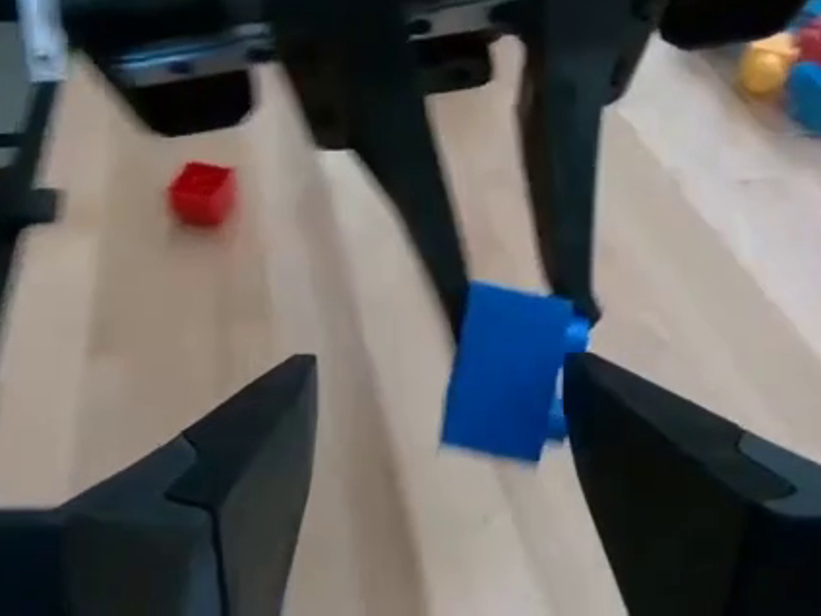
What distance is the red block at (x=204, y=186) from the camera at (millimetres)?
374 mm.
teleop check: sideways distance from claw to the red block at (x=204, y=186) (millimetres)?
Left 117 mm.
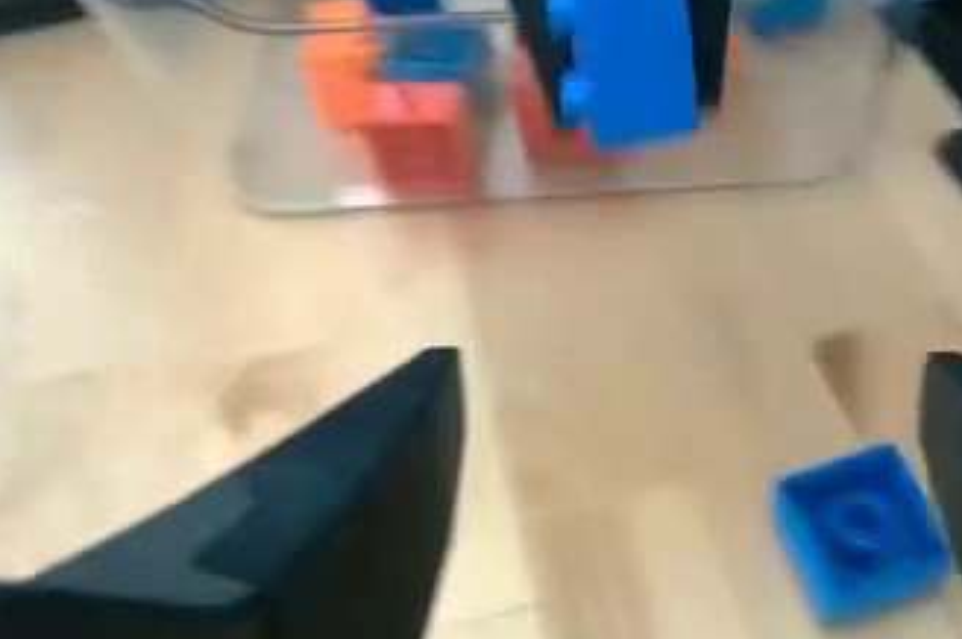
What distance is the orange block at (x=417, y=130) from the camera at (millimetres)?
309 mm.
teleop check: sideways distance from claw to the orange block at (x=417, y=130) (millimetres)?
Left 72 mm.
